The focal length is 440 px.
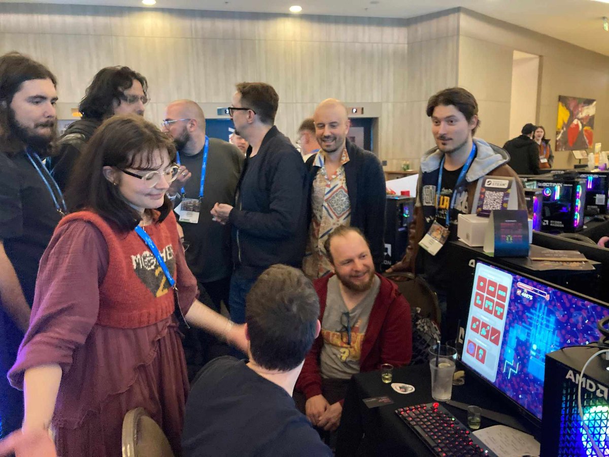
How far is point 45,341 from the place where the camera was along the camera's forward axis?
98 centimetres

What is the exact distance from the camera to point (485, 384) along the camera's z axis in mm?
1260

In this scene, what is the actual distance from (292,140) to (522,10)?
430cm

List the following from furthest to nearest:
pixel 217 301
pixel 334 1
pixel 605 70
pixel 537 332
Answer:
pixel 605 70 → pixel 334 1 → pixel 217 301 → pixel 537 332

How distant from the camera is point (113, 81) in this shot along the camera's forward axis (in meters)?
2.08

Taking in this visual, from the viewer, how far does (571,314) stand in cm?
99

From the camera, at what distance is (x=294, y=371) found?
1.04 m

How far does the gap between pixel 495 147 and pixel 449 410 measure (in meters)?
1.45

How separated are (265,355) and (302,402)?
36.0 inches

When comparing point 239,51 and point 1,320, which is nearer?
point 1,320

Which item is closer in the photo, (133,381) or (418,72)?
(133,381)

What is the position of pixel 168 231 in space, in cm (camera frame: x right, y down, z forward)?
(-44, 1, 142)

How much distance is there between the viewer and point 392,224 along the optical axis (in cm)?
377

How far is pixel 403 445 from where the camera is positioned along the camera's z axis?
1.11 metres

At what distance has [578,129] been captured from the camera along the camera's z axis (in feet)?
34.5

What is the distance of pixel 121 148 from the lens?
1.14 meters

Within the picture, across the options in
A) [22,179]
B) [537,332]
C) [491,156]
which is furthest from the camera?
[491,156]

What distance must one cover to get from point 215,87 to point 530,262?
6379 mm

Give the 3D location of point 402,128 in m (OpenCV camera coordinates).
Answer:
(1.76, -1.80, 7.84)

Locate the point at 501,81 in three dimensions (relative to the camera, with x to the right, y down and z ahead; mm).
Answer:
(3550, -2652, 7891)

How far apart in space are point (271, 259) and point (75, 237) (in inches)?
53.4

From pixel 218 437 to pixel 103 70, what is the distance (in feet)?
6.20

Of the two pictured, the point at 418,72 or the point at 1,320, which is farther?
the point at 418,72
